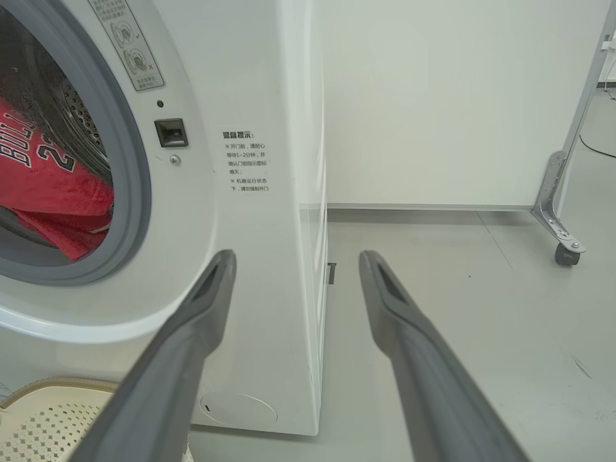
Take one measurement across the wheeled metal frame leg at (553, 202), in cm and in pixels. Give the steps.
True span ≈ 22.6 cm
Opposite edges: (547, 166), (564, 264)
Span in pixels = sqrt((564 - 547)^2 + (264 - 166)^2) = 99 px
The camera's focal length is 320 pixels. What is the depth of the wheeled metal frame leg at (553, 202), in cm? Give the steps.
Depth = focal length * true span / span in pixels = 320 * 22.6 / 99 = 73.1 cm
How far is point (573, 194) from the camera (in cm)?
93.2
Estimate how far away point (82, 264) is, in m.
0.308
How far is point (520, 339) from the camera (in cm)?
54.7
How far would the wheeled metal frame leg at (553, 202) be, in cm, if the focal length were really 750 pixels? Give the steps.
Depth = focal length * true span / span in pixels = 750 * 22.6 / 99 = 171.2 cm
